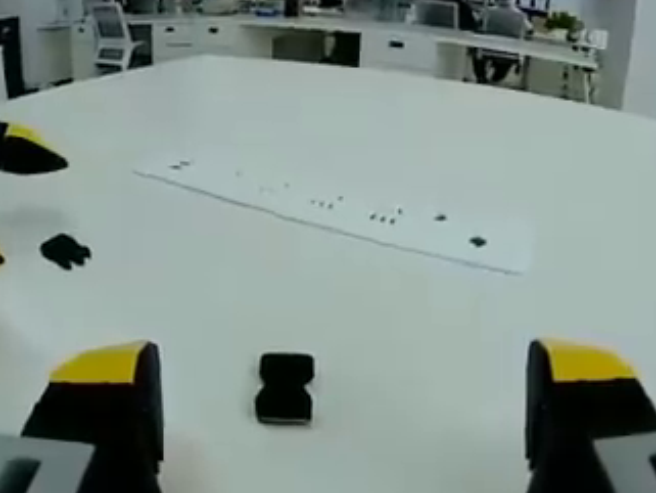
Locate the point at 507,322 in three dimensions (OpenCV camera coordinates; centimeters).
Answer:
(8.2, 3.8, 18.8)

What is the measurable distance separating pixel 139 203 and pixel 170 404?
0.561 ft

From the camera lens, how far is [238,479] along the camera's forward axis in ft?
0.402

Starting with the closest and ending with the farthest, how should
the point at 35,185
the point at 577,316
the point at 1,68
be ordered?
1. the point at 577,316
2. the point at 35,185
3. the point at 1,68

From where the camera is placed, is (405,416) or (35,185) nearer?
(405,416)

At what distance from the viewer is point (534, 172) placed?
13.60 inches

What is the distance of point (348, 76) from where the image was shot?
711mm

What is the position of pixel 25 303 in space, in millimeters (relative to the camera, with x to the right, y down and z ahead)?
(-150, 36, 178)

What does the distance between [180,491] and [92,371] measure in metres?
0.049

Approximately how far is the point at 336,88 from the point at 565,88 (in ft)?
12.433

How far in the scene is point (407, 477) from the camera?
0.411 ft

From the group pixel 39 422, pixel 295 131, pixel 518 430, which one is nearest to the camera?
pixel 39 422

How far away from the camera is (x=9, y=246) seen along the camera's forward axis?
21.7 centimetres

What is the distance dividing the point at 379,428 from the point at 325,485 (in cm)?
2.9

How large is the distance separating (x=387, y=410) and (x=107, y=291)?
5.59 inches

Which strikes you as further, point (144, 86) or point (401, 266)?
point (144, 86)

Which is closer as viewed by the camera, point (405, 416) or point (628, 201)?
point (405, 416)

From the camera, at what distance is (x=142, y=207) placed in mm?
270

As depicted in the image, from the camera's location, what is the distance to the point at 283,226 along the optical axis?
0.853ft

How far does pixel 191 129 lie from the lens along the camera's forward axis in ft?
1.355

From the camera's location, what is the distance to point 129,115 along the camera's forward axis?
0.460m

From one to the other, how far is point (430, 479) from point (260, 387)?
2.74 inches

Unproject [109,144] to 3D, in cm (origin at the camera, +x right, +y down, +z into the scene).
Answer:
(-21.2, -9.1, 37.3)
